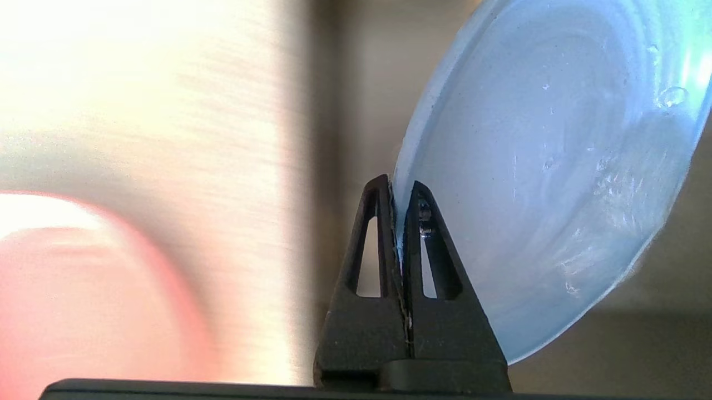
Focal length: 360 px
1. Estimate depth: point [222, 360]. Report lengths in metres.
It's roughly 0.235 metres from the lens.
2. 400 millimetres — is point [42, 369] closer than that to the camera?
Yes.
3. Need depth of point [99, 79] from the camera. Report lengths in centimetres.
The camera is 21.2 centimetres from point [99, 79].
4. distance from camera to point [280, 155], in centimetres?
Depth: 21.5 centimetres.
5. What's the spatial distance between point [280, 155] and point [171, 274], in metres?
Roughly 0.102 metres in a straight line.
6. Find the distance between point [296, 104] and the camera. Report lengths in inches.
I'd say 8.3 inches.
